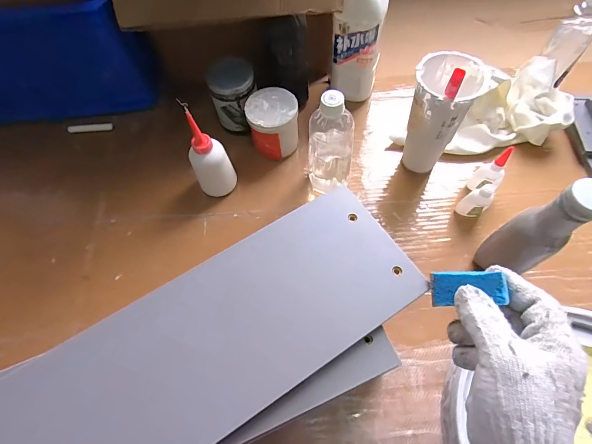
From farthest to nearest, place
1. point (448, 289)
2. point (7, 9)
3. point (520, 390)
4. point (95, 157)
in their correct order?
point (95, 157) → point (7, 9) → point (448, 289) → point (520, 390)

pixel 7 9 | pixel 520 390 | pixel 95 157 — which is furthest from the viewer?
pixel 95 157

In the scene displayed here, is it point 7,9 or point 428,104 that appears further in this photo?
point 7,9

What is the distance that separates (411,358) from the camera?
0.462 metres

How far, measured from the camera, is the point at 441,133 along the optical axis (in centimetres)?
48.4

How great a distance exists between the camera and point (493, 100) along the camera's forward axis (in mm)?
596

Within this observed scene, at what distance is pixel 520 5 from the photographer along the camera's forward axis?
776 millimetres

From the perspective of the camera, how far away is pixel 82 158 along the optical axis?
24.85 inches

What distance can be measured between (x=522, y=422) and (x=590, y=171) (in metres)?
0.547

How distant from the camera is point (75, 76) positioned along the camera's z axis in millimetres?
637

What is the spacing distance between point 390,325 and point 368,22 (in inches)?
17.72

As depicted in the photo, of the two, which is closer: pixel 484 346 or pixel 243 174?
pixel 484 346

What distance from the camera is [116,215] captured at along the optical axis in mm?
576

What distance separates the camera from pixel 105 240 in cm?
55.0

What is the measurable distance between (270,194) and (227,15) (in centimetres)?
27.0

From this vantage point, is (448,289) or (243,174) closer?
(448,289)

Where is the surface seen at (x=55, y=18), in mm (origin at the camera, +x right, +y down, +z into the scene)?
(-361, -305, 521)

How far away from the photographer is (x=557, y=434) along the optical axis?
210 mm

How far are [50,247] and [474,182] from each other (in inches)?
27.15

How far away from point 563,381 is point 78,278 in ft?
1.947

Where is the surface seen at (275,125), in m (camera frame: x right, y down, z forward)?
(-0.033, -0.152, 0.547)

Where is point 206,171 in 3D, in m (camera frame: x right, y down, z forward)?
(-0.135, -0.076, 0.527)

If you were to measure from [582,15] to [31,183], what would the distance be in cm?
95.7
